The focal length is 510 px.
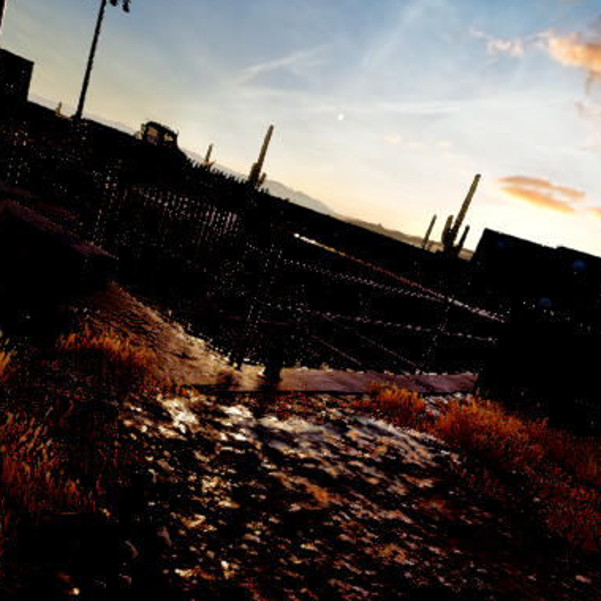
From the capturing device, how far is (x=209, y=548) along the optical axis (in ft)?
8.57

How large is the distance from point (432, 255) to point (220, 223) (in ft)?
52.4

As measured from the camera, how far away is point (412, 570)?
3.05 meters

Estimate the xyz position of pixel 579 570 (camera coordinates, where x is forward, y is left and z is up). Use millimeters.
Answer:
(3798, -2181, -2119)

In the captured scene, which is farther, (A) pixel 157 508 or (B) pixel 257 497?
(B) pixel 257 497

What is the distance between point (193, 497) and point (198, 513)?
0.47 ft

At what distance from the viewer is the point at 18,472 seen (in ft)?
7.73

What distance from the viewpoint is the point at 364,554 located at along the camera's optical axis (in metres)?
3.04

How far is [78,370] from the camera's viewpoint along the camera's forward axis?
403 cm

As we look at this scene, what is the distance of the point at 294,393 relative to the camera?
546 centimetres

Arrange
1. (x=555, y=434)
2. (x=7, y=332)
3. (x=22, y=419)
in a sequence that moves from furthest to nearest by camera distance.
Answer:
1. (x=555, y=434)
2. (x=7, y=332)
3. (x=22, y=419)

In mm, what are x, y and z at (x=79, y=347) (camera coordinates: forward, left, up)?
(4350, 1921, -420)

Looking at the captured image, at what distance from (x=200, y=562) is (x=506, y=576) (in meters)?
2.20

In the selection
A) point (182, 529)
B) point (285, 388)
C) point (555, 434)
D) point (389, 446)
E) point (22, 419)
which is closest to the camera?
point (182, 529)

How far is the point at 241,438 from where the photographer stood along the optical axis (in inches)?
154

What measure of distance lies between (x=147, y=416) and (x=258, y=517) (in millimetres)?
1170

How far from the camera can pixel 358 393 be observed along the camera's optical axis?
6.26 m

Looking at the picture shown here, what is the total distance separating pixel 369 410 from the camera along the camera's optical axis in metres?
5.76

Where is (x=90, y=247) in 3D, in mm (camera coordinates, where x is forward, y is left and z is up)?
(7173, 2952, 711)

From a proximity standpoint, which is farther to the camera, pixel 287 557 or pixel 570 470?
pixel 570 470

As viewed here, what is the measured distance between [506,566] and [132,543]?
2.63 m

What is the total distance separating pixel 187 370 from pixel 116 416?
5.06 feet

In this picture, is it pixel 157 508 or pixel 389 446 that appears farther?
pixel 389 446
